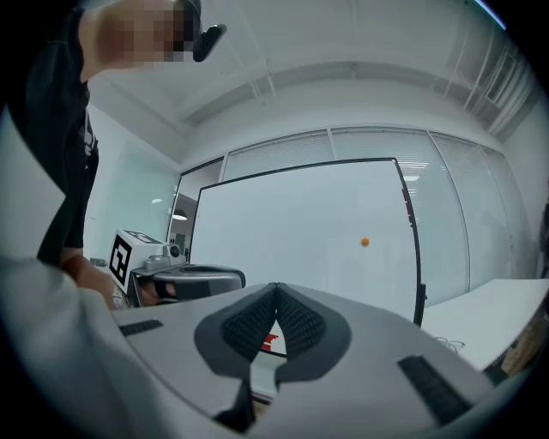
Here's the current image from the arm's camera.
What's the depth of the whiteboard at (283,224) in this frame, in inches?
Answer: 22.8
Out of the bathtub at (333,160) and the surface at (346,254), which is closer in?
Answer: no bathtub visible
